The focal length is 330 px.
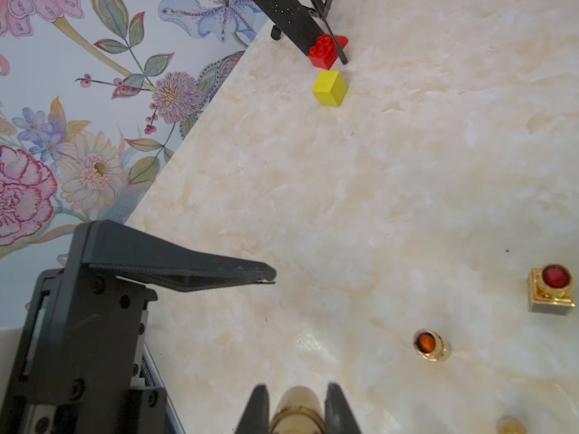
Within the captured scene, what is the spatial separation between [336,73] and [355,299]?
25.3 cm

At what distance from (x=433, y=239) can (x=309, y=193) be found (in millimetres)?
153

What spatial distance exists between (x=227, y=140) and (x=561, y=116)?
41.4cm

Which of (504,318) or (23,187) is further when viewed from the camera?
(23,187)

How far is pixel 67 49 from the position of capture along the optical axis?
484 mm

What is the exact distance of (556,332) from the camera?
0.739ft

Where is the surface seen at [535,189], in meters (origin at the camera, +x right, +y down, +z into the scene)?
(0.204, -0.021, 0.266)

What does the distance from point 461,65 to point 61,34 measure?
0.53 m

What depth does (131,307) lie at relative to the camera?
156mm

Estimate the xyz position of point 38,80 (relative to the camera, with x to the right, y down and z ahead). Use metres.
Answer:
(-0.362, -0.183, 0.480)

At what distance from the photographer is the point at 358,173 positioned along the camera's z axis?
14.40 inches

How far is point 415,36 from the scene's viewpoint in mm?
393

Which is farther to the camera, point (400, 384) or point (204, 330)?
point (204, 330)

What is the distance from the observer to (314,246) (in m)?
0.36

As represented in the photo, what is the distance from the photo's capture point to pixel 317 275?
1.132ft

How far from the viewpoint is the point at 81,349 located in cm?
13.0

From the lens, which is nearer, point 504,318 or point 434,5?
point 504,318

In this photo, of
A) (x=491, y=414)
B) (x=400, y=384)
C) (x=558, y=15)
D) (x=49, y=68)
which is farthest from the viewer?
(x=49, y=68)

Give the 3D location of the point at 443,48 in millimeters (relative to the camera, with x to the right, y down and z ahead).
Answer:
(174, -177, 365)

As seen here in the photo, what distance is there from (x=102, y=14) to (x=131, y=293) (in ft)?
1.64

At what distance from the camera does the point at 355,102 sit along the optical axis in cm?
40.5

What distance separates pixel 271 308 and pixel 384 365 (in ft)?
0.44

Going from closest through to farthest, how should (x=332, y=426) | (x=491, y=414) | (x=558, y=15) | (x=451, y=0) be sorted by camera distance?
(x=332, y=426)
(x=491, y=414)
(x=558, y=15)
(x=451, y=0)
